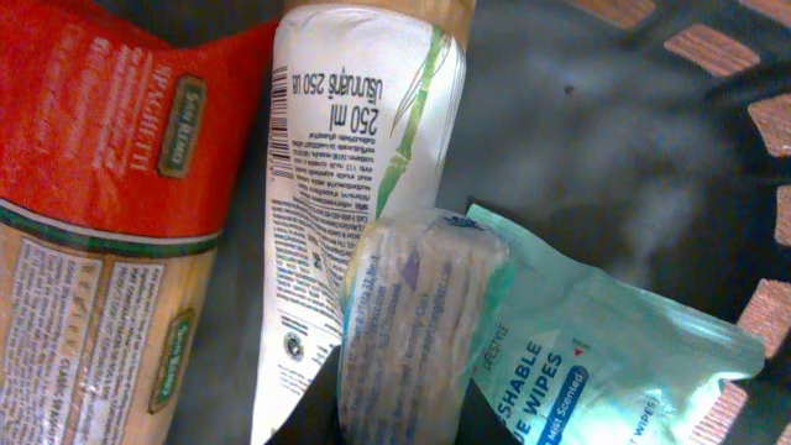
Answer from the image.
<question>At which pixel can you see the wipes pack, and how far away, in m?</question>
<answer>(593,359), 0.099 m</answer>
